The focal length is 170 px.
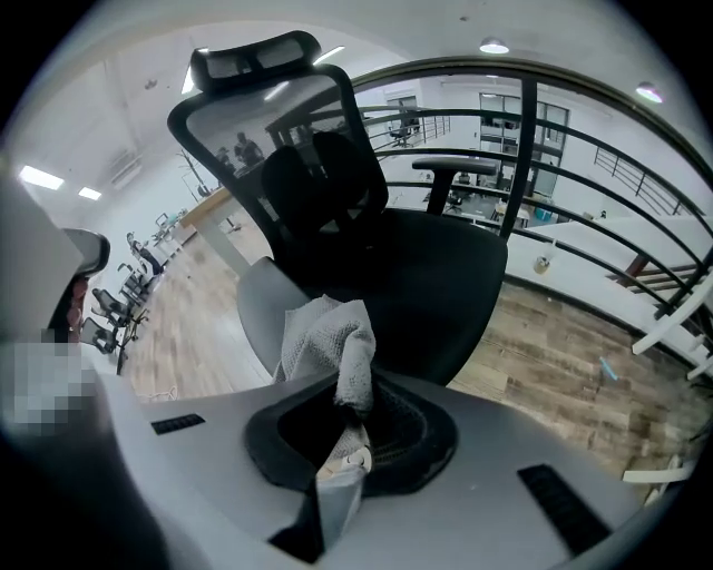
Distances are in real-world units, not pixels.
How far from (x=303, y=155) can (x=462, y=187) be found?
0.744 meters

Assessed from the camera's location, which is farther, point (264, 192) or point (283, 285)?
point (264, 192)

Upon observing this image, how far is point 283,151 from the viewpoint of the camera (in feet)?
1.077

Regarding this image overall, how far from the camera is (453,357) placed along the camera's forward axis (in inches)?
10.45

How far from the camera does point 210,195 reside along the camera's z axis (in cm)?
30.1

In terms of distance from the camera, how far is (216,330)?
1180 mm

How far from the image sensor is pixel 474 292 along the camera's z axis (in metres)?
0.327

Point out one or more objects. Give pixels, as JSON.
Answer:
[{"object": "crumpled grey cloth", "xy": [330, 335]}]

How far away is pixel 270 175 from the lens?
329mm

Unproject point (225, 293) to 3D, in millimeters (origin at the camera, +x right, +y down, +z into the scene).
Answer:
(-1326, 61, 1442)

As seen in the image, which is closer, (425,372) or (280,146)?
(425,372)

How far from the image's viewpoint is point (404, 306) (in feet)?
1.156

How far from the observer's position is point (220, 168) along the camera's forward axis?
26.4 centimetres

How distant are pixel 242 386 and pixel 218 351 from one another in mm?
424

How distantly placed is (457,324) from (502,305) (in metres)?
0.660

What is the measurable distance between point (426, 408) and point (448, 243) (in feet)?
1.515

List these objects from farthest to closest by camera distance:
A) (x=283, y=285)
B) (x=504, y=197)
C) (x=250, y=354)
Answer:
(x=250, y=354), (x=504, y=197), (x=283, y=285)

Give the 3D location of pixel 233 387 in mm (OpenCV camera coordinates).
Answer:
(-810, 659, 855)
